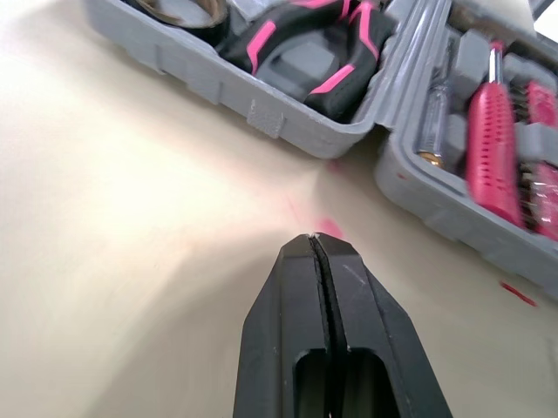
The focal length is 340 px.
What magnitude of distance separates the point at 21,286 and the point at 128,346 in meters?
0.028

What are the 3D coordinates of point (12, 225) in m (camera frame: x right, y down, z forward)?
(-0.066, 0.003, 0.083)

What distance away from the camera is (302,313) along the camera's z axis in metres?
0.062

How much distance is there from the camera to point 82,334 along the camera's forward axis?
7.6 centimetres

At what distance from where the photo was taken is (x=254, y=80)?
0.110 m

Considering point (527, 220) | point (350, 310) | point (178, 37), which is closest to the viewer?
point (350, 310)

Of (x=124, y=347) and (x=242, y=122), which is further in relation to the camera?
(x=242, y=122)

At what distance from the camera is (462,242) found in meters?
0.131

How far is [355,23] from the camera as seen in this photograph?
0.524ft

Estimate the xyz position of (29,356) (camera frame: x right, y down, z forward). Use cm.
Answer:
(-5.3, 3.0, 7.1)

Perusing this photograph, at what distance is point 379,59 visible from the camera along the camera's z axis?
0.502 feet

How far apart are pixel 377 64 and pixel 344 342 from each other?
132 millimetres

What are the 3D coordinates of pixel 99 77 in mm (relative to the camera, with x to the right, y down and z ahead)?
(-59, -44, 111)

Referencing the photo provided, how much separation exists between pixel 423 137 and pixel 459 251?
45 mm

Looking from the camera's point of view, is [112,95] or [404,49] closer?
[112,95]

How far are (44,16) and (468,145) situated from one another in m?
0.171

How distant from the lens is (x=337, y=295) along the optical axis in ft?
0.216

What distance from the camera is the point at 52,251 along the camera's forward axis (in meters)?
0.083

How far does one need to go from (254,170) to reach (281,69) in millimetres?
54

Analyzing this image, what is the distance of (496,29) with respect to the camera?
8.36 inches

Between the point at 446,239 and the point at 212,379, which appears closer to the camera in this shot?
the point at 212,379

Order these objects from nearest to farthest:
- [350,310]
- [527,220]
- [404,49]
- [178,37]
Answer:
1. [350,310]
2. [178,37]
3. [527,220]
4. [404,49]

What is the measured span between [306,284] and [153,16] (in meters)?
0.108
